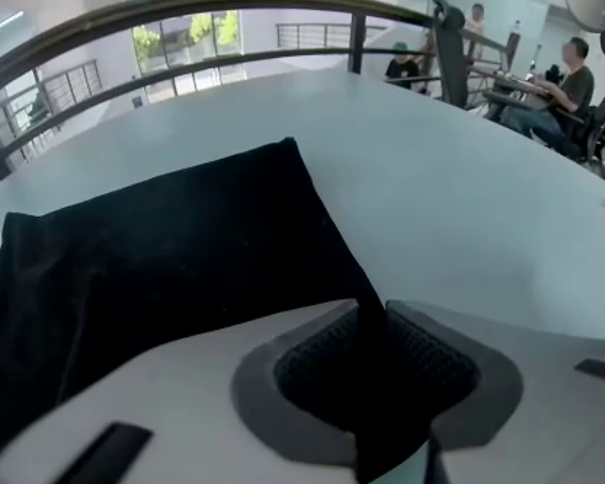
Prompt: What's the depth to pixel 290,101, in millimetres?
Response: 383 millimetres.

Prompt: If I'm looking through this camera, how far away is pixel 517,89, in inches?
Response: 28.6 inches.

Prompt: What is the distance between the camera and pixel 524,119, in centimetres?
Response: 98.6 centimetres.

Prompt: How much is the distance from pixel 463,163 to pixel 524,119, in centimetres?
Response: 191.0 centimetres.

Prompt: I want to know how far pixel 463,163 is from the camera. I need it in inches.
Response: 8.5 inches.

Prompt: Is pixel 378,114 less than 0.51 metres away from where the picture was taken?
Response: Yep.

